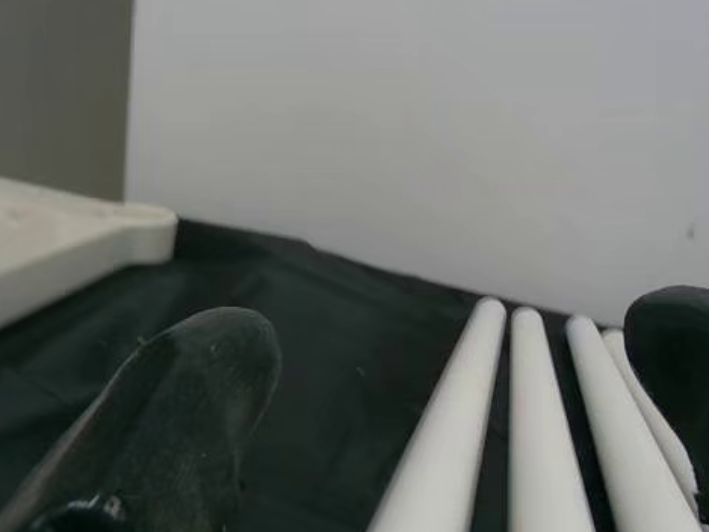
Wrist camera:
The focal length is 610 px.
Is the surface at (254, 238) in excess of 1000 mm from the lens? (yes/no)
no

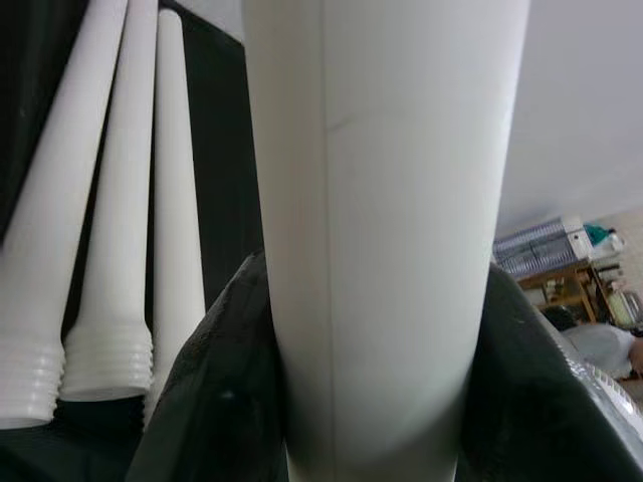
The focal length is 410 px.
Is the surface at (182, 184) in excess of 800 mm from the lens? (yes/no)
no

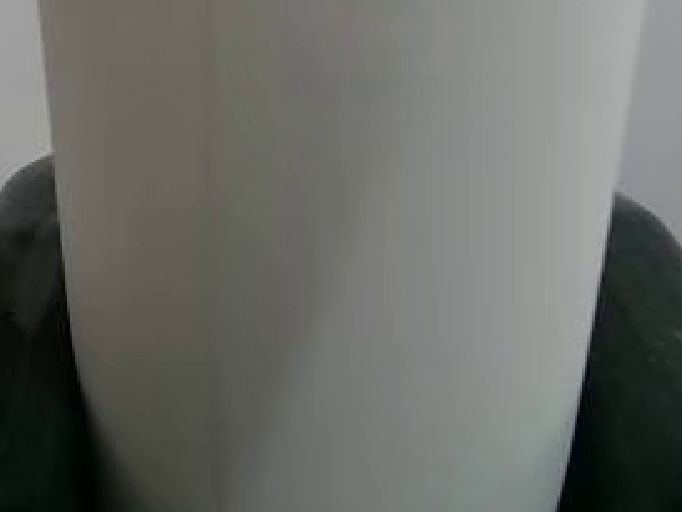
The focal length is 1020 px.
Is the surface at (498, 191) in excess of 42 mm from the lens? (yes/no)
yes

